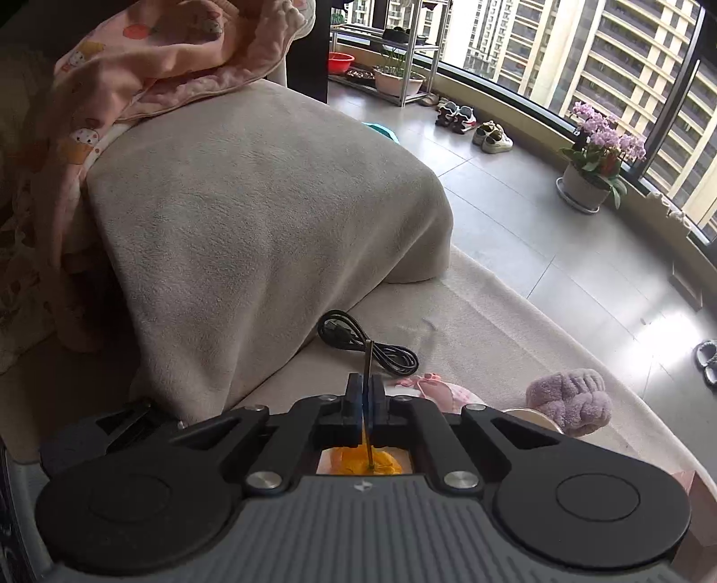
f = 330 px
What distance separates the sofa at (268,215) from the pink cartoon-print quilt at (170,58)?
A) 8.2 in
B) 68.9 in
C) 34.0 in
D) 16.7 in
-> A
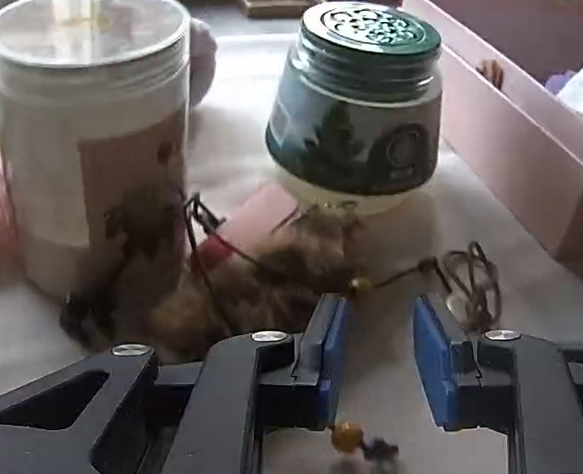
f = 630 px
What distance separates point (323,35) from the tall white jar at (90,139)?
A) 4.4 in
B) 2.2 in
C) 8.7 in
-> A
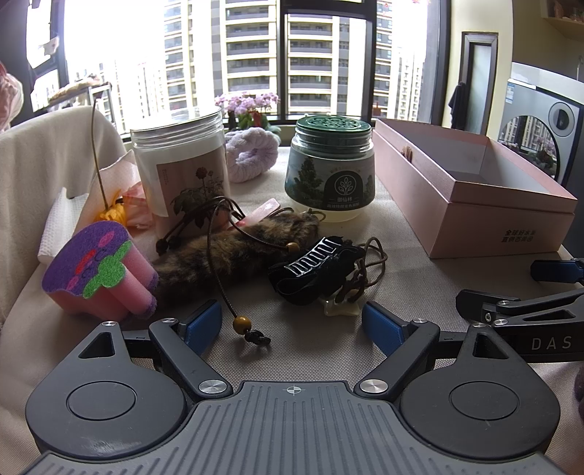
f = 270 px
What distance separates the tabletop at (394,278) from the foam sponge at (99,270)?
A) 4.5 in
B) 1.7 in
C) 2.8 in
D) 7.4 in
-> D
